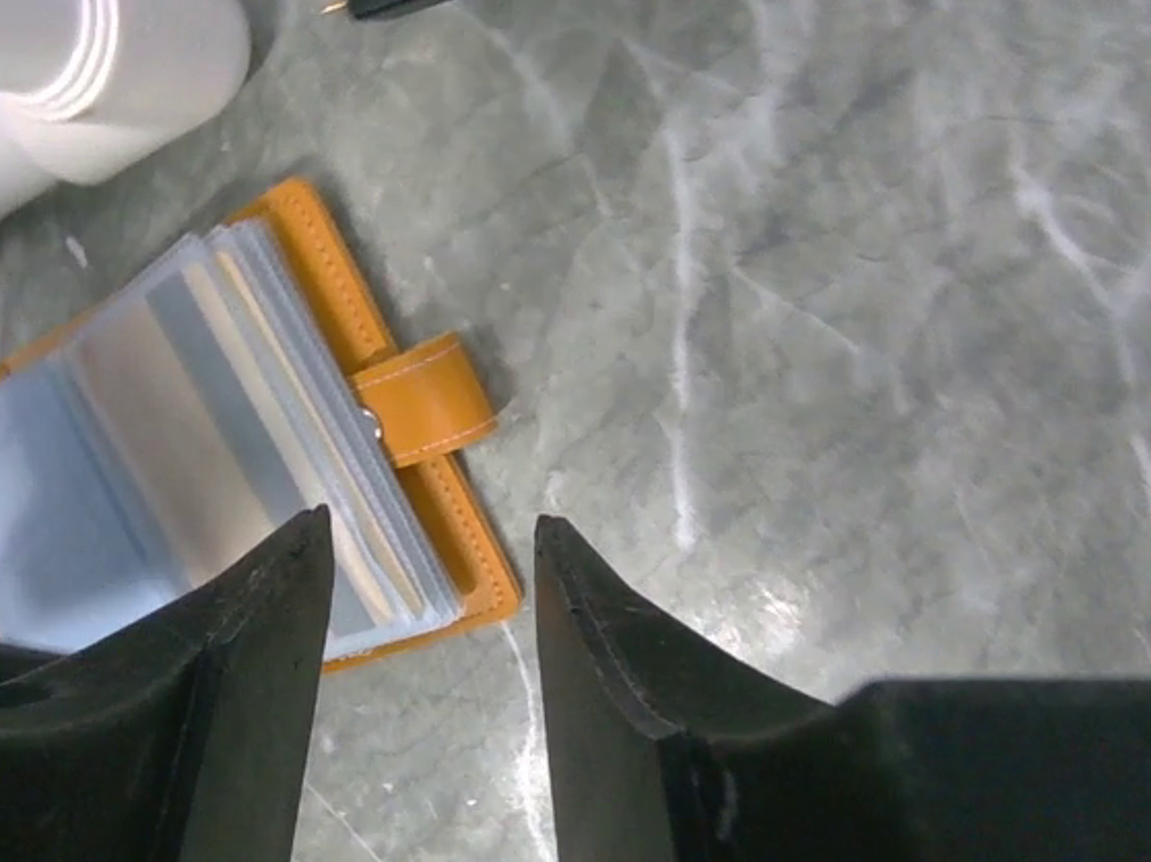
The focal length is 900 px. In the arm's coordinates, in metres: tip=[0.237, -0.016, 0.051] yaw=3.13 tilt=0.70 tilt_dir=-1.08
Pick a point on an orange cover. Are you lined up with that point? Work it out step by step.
Orange cover: pixel (438, 417)
Where the gripper would land, going straight down: (516, 455)
Error right in the image ≈ -0.012 m
Error up in the image ≈ 0.011 m
Image right, in the arm's axes = (cos(yaw), sin(yaw)) = (cos(3.13), sin(3.13)) = (-1.000, 0.012)
Image up, in the arm's axes = (-sin(yaw), cos(yaw)) = (-0.012, -1.000)
Move = error right · image right + error up · image up = -0.012 · (-1.000, 0.012) + 0.011 · (-0.012, -1.000) = (0.012, -0.011) m
Target = tip + move = (0.237, -0.016) + (0.012, -0.011) = (0.249, -0.027) m
Length of the move = √(0.012² + (-0.011)²) = 0.016 m
Lined up (within 0.02 m)? 0.016 < 0.02, so yes
